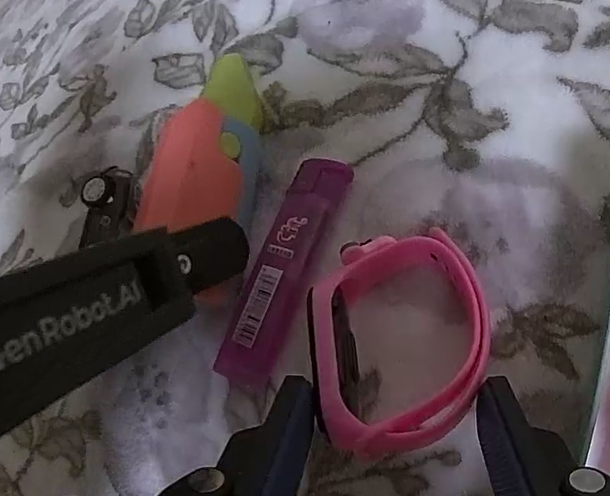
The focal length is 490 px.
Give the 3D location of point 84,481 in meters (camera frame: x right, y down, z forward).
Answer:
(-0.095, 0.093, 0.170)

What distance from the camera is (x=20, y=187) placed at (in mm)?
262

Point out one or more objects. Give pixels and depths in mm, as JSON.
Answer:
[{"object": "pink wristband", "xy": [406, 337], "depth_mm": 144}, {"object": "knife", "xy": [193, 179], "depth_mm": 157}]

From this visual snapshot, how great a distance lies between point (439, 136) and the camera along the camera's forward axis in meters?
0.17

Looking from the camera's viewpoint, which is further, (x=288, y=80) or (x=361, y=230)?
(x=288, y=80)

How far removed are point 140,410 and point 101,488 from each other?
39mm

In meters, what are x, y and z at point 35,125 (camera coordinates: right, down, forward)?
(-0.189, -0.083, 0.293)

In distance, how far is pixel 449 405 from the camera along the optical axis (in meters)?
0.12

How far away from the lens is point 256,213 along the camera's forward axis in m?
0.18

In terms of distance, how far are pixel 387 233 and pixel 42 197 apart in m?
0.20

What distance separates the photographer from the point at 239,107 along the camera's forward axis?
0.592 ft

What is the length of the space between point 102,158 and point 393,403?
7.26 inches

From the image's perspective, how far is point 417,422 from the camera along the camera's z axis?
11.2cm

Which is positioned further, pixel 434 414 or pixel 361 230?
pixel 361 230

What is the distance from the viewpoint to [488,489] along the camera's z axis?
0.384ft

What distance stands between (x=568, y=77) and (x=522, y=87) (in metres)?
0.02

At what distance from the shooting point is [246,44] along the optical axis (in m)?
0.22
